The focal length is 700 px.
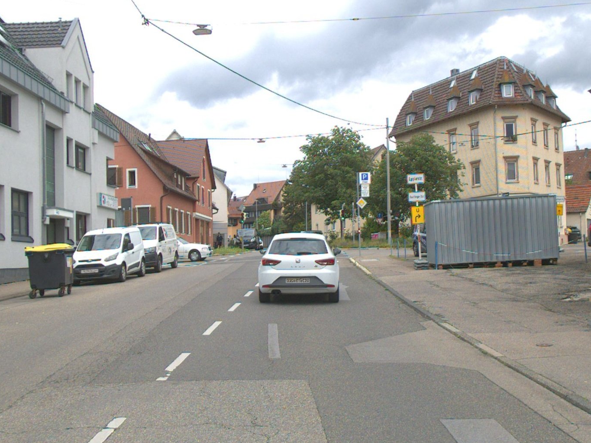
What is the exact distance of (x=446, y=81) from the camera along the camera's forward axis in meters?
69.4

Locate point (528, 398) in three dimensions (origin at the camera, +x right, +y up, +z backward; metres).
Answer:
(2.17, -1.57, -6.51)

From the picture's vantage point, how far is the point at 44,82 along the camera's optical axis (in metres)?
28.7

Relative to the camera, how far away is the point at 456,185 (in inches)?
2236

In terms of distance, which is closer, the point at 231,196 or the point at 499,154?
the point at 499,154

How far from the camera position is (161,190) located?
159 ft

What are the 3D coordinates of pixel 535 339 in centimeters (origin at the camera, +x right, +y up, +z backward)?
(327, -154, -950)

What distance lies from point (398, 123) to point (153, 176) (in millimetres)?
33747

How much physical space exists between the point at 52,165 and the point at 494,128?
1645 inches

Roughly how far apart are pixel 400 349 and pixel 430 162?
1865 inches

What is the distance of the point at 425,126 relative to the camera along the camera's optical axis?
223 feet

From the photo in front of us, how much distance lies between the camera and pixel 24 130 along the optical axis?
1012 inches

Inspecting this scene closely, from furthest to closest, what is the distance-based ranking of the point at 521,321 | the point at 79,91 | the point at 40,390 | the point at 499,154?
the point at 499,154 > the point at 79,91 > the point at 521,321 > the point at 40,390

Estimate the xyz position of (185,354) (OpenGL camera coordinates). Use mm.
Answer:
(-1393, -1603, -8833)

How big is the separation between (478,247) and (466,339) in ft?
45.8

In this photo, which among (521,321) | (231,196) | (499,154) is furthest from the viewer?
(231,196)

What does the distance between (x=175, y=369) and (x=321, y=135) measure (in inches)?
2290

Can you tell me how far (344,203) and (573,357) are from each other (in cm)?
5359

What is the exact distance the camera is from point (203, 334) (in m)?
10.7

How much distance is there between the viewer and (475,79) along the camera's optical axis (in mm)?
63277

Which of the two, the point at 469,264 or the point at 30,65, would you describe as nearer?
the point at 469,264

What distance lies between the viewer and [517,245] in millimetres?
23173

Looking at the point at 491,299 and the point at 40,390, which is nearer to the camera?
the point at 40,390
